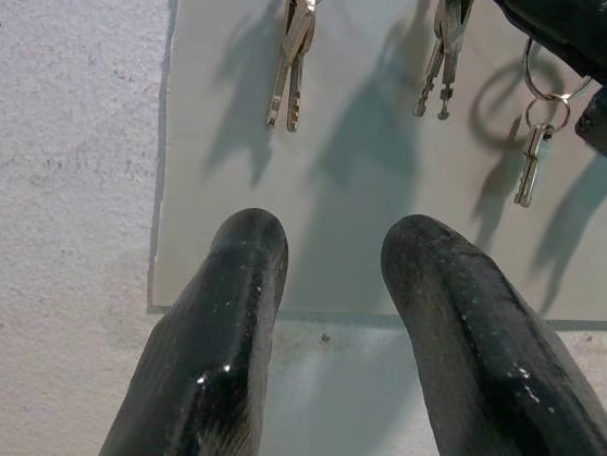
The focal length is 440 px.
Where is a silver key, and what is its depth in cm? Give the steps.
Position in the image: (537, 143)
Endpoints: (518, 204), (544, 125)
Span in the image = √((544 - 518)² + (204 - 125)²) = 83 px
Actual span ≈ 4.0 cm
Depth = focal length · actual span / span in the image = 440 · 4.0 / 83 = 21.2 cm
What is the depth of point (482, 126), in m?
0.210
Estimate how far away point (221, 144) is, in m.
0.192
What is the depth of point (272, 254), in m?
0.082
